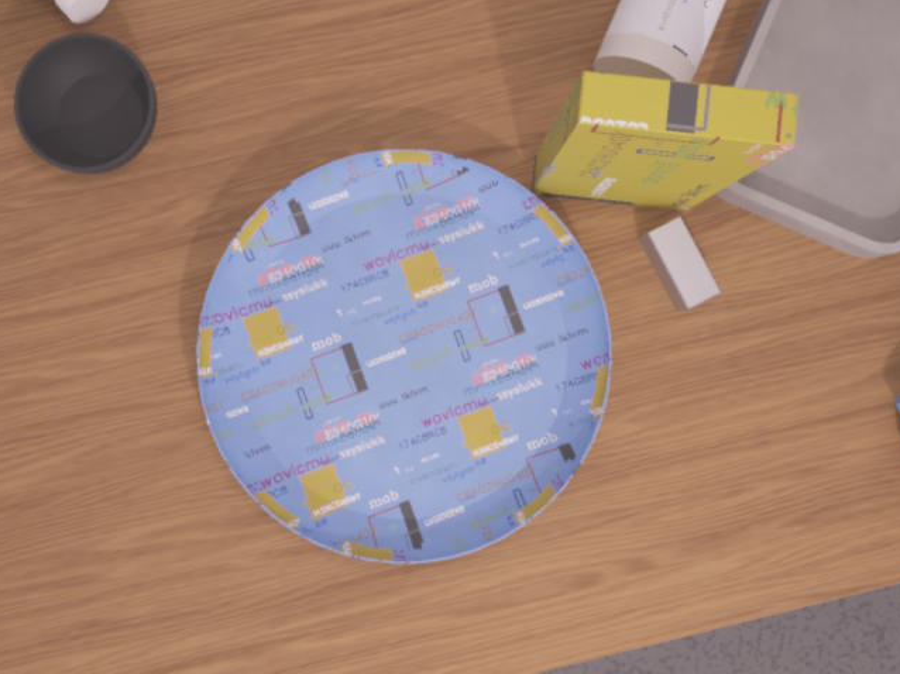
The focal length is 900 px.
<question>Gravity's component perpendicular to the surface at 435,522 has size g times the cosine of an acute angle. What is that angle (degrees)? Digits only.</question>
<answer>33</answer>
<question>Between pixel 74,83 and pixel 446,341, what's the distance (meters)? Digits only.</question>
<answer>0.290</answer>
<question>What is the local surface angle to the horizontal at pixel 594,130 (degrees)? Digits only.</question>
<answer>88</answer>
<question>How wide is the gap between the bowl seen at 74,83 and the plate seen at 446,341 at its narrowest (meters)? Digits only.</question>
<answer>0.079</answer>
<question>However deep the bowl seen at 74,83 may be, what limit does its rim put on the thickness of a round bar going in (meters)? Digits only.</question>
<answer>0.080</answer>
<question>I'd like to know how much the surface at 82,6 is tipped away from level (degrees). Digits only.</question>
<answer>90</answer>
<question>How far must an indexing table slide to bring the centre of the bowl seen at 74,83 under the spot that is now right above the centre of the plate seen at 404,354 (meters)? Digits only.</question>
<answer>0.248</answer>
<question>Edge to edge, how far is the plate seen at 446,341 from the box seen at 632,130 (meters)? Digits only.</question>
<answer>0.006</answer>
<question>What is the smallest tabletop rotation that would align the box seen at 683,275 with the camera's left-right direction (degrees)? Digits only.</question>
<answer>63</answer>
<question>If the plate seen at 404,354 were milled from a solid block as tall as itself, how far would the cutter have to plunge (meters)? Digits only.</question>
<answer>0.023</answer>
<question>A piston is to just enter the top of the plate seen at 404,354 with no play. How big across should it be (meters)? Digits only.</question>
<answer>0.250</answer>
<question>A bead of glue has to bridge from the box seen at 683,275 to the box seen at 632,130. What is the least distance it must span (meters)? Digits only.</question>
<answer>0.008</answer>
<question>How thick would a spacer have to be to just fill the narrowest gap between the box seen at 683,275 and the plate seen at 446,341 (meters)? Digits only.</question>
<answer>0.042</answer>
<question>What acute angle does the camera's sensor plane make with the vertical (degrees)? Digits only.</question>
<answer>87</answer>
